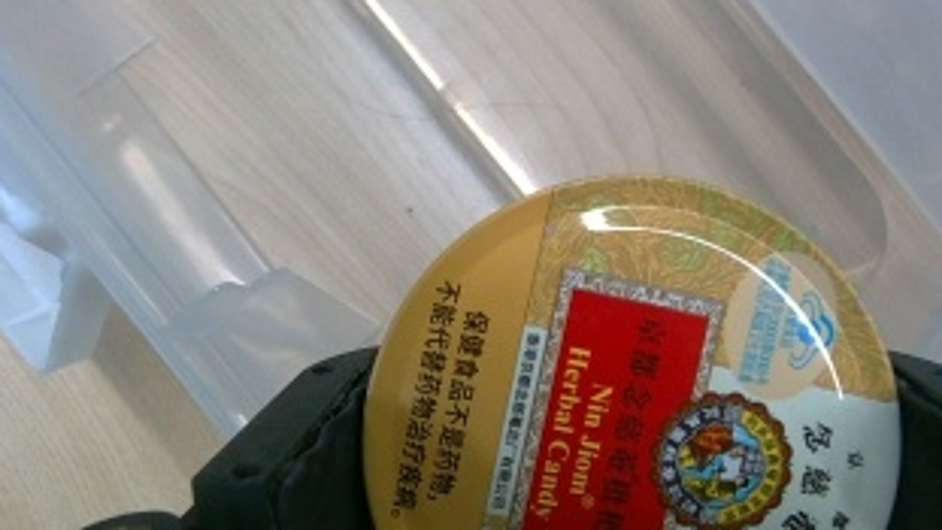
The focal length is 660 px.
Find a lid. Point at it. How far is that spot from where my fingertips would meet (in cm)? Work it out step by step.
Where the fingertips would meet: pixel (616, 395), depth ≈ 11.2 cm
Lid: pixel (631, 437), depth ≈ 7.9 cm
Forward = object depth - fingertip depth = 7.9 - 11.2 = -3.3 cm
Right of the fingertips ≈ -0.1 cm
Down from the fingertips ≈ 0.3 cm
Straight-line distance = √(forward² + right² + down²) = √((-3.3)² + (-0.1)² + 0.3²) = 3.3 cm
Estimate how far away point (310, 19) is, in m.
0.22
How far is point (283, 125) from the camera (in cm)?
21.4
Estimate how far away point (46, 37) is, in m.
0.21
